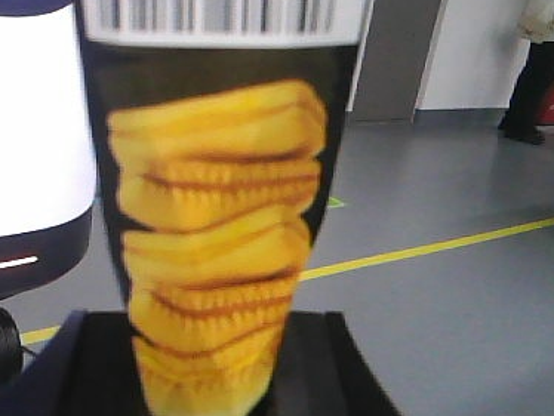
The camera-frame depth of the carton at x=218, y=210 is eight centimetres.
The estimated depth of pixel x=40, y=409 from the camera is nine centimetres.
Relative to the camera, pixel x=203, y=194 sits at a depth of eight centimetres.
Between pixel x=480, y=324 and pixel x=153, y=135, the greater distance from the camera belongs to pixel x=480, y=324.
